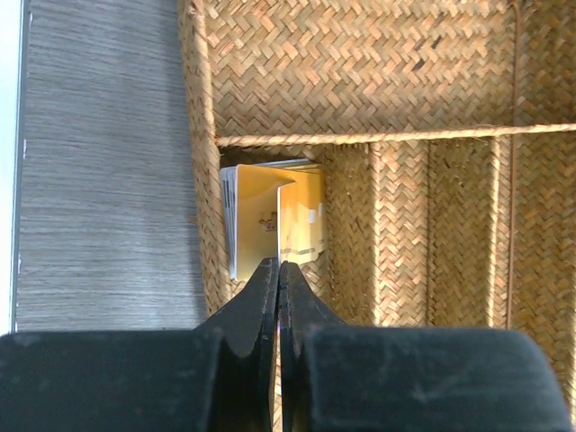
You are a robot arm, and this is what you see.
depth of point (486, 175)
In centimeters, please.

23.7

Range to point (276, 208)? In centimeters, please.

19.0

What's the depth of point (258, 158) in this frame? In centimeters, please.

23.1

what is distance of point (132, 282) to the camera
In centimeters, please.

22.8

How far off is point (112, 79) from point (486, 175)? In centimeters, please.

22.3

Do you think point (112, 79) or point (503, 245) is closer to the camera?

point (112, 79)

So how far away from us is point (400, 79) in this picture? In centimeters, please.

26.6

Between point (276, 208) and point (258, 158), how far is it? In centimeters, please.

5.2

